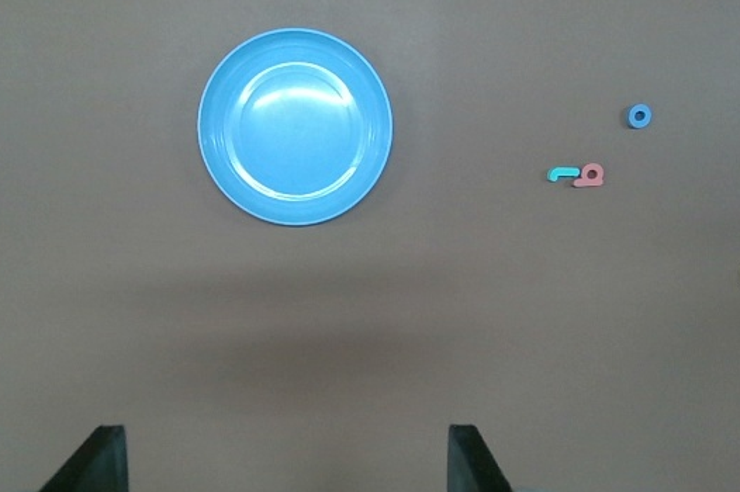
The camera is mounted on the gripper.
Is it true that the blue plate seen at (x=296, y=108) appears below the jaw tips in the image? no
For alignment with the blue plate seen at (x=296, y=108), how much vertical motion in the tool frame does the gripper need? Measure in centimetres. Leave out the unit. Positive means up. 15.4
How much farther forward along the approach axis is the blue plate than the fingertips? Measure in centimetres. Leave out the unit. 42.1
